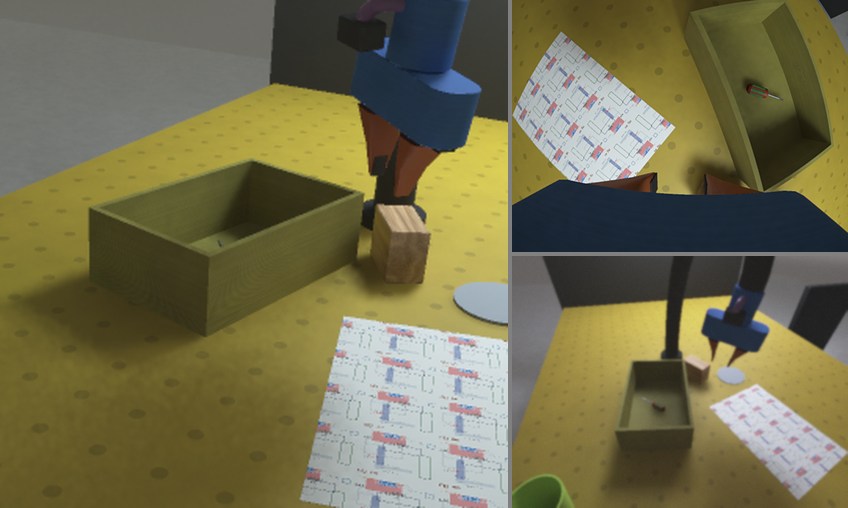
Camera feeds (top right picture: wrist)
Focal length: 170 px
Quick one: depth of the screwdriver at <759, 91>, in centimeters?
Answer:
About 26.4 centimeters
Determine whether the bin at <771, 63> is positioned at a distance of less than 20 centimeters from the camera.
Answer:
No
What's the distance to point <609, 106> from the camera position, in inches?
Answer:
About 10.7 inches
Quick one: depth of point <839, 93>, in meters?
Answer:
About 0.306 meters
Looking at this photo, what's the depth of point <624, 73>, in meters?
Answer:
About 0.268 meters
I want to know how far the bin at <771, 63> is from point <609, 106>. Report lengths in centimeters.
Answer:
About 30.4 centimeters
